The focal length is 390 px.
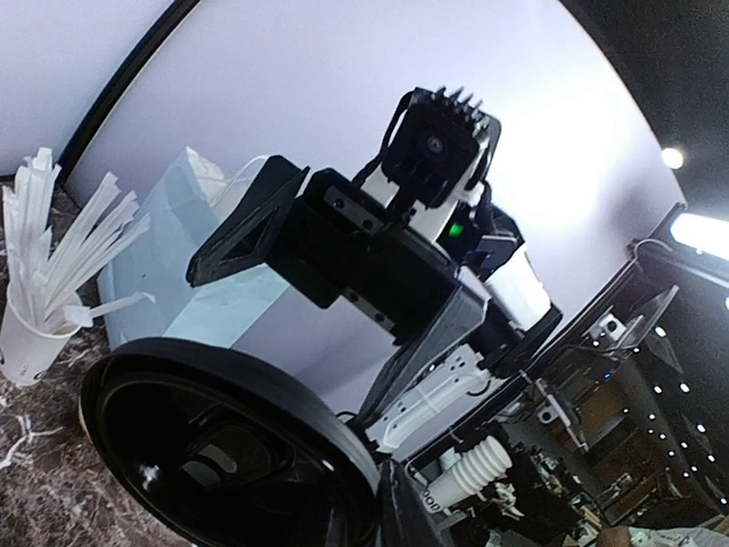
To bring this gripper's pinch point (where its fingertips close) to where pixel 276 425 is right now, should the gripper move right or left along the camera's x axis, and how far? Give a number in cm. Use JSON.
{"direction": "left", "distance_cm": 1.8}

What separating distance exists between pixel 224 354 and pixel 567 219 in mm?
760

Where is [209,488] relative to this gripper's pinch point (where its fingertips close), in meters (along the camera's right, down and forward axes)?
(-0.052, 0.018, 0.021)

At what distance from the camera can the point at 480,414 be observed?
0.787 m

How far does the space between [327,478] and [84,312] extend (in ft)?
0.852

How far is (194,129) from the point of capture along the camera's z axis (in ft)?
2.133

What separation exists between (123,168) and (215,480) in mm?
750

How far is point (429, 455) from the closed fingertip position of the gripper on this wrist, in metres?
0.825

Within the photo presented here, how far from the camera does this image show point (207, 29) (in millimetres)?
597

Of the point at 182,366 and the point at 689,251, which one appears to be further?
the point at 689,251

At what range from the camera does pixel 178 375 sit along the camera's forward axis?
0.074m

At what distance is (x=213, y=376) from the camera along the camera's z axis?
0.071 meters

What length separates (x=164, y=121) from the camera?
2.116 ft

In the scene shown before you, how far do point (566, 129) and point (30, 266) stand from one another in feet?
2.732

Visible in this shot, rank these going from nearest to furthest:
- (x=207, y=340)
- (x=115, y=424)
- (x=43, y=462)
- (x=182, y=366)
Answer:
(x=182, y=366) < (x=115, y=424) < (x=43, y=462) < (x=207, y=340)

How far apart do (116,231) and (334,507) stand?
37.7 centimetres

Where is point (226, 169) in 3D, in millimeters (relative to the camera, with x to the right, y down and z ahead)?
(-235, -193, 671)

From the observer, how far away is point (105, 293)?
0.502m

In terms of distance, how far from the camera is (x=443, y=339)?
17.4 centimetres

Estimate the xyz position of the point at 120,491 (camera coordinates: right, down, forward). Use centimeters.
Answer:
(-25.3, 23.3, 32.4)

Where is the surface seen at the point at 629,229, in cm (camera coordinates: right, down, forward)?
(58.3, -9.7, 68.5)

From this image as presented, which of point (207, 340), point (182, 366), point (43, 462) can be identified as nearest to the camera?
point (182, 366)

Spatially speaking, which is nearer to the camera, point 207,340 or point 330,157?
point 207,340

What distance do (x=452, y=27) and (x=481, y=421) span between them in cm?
79.2

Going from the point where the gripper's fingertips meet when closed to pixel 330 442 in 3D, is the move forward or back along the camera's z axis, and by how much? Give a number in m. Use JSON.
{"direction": "back", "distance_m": 0.021}

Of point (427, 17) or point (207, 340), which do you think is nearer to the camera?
point (207, 340)

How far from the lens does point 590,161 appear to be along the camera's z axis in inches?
25.57
